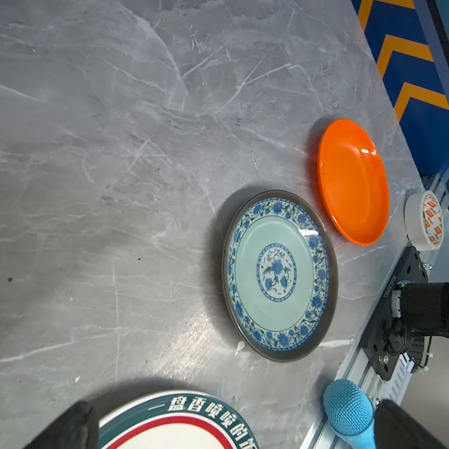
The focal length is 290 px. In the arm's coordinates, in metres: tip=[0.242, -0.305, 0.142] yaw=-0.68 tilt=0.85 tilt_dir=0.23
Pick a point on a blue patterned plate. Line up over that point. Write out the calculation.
Blue patterned plate: pixel (277, 260)
Going straight down, the gripper lands at: (122, 360)
Offset right in the image ≈ 0.145 m
Offset up in the image ≈ 0.076 m
Image right, in the arm's axes = (cos(yaw), sin(yaw)) = (cos(-0.68), sin(-0.68)) = (0.778, -0.629)
Image up, in the arm's axes = (-sin(yaw), cos(yaw)) = (0.629, 0.778)
Move = offset right · image right + offset up · image up = 0.145 · (0.778, -0.629) + 0.076 · (0.629, 0.778) = (0.161, -0.032) m
Goal = tip + move = (0.242, -0.305) + (0.161, -0.032) = (0.403, -0.337) m
Distance to move = √(0.161² + (-0.032)²) = 0.164 m
Lined up before the move (within 0.02 m)? 0.164 ≥ 0.02, so no
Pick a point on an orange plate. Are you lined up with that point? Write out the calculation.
Orange plate: pixel (352, 169)
Going straight down, the gripper lands at: (122, 360)
Offset right in the image ≈ 0.279 m
Offset up in the image ≈ 0.202 m
Image right, in the arm's axes = (cos(yaw), sin(yaw)) = (cos(-0.68), sin(-0.68)) = (0.778, -0.629)
Image up, in the arm's axes = (-sin(yaw), cos(yaw)) = (0.629, 0.778)
Move = offset right · image right + offset up · image up = 0.279 · (0.778, -0.629) + 0.202 · (0.629, 0.778) = (0.344, -0.018) m
Goal = tip + move = (0.242, -0.305) + (0.344, -0.018) = (0.586, -0.323) m
Distance to move = √(0.344² + (-0.018)²) = 0.344 m
Lined up (within 0.02 m)? 0.344 ≥ 0.02, so no
